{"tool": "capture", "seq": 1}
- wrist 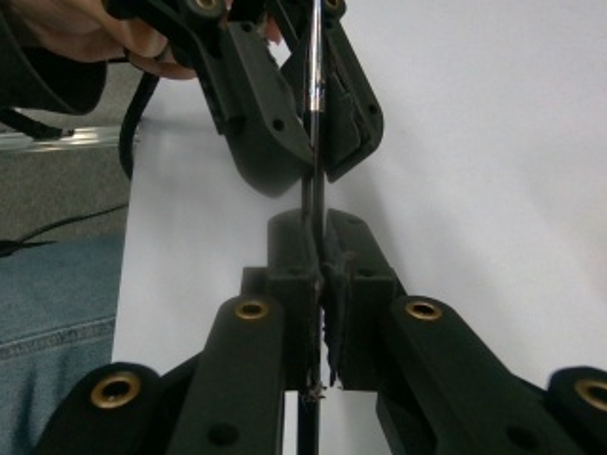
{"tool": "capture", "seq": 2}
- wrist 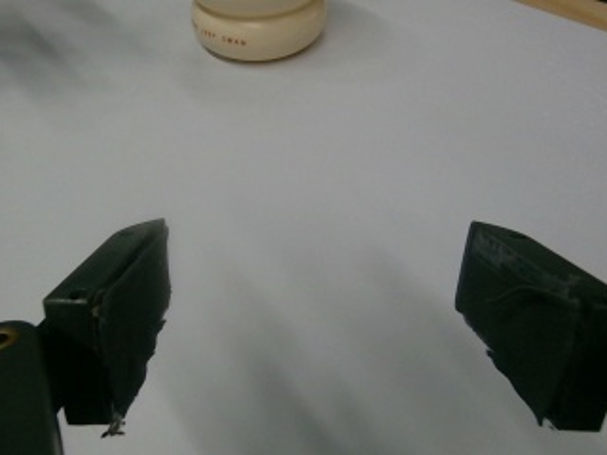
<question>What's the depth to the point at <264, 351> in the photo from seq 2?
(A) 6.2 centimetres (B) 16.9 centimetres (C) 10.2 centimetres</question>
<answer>B</answer>
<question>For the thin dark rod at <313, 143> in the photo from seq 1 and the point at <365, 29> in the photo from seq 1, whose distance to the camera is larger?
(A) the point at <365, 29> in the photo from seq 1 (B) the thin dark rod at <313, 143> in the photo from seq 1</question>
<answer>A</answer>
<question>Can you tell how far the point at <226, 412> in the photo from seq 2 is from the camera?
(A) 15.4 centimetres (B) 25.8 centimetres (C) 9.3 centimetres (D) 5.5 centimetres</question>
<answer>A</answer>
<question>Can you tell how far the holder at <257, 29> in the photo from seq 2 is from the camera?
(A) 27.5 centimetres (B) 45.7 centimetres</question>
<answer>A</answer>
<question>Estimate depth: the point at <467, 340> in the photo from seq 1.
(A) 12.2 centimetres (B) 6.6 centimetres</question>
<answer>B</answer>
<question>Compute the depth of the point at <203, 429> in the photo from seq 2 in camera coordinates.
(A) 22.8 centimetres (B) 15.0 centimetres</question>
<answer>B</answer>
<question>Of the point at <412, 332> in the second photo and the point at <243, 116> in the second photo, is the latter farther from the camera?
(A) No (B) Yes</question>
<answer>B</answer>
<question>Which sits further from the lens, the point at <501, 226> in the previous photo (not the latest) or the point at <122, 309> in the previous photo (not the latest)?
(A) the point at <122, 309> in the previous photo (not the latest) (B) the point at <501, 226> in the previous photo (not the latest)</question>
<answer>B</answer>
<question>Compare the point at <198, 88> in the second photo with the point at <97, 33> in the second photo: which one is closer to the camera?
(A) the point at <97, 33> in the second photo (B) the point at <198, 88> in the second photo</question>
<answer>B</answer>
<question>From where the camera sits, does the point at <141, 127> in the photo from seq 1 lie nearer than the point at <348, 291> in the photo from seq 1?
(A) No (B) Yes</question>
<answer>A</answer>
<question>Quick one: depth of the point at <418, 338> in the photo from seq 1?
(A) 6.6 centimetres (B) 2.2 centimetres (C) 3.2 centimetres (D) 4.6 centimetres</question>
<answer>A</answer>
